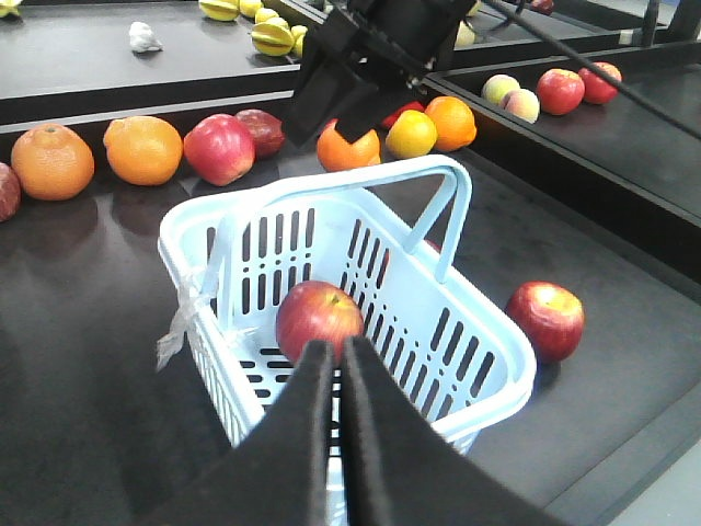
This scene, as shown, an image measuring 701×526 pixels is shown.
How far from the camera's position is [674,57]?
1.541 metres

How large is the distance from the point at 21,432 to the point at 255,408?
242 mm

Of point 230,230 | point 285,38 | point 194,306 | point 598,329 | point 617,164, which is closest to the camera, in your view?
point 230,230

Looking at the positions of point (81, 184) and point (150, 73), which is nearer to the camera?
point (81, 184)

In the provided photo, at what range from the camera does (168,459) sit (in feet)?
1.384

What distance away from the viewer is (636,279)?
69.0 cm

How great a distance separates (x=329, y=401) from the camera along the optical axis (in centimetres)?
9.0

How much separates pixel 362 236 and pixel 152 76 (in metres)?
0.724

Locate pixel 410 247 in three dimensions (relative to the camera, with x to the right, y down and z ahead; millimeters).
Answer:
(60, 7, 443)

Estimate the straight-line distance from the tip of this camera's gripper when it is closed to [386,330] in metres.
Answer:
0.370

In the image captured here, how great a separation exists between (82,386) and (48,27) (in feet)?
3.310

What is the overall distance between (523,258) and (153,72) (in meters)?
0.768

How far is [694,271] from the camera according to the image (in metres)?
0.694

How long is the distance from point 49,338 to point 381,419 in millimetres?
509

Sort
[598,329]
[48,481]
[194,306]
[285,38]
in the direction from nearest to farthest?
[194,306] < [48,481] < [598,329] < [285,38]

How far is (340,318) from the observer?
479mm

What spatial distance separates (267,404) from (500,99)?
2.718 ft

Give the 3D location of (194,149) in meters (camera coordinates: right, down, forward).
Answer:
(-0.190, -0.117, 0.718)

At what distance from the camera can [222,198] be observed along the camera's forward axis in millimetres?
455

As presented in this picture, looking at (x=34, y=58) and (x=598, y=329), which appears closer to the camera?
(x=598, y=329)

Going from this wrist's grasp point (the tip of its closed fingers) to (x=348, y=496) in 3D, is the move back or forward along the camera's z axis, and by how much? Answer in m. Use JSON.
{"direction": "back", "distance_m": 0.019}

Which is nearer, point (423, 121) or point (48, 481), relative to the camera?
point (48, 481)

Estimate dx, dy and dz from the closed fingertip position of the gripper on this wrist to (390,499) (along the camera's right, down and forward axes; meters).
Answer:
(0.006, -0.001, -0.060)

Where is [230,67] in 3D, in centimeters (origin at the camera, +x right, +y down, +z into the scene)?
(-22.3, -35.6, 113.0)

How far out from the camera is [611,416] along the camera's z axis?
0.506 metres

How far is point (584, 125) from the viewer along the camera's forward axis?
1.129 metres

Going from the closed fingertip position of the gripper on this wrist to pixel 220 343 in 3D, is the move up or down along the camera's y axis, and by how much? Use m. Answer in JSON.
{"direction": "down", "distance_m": 0.035}
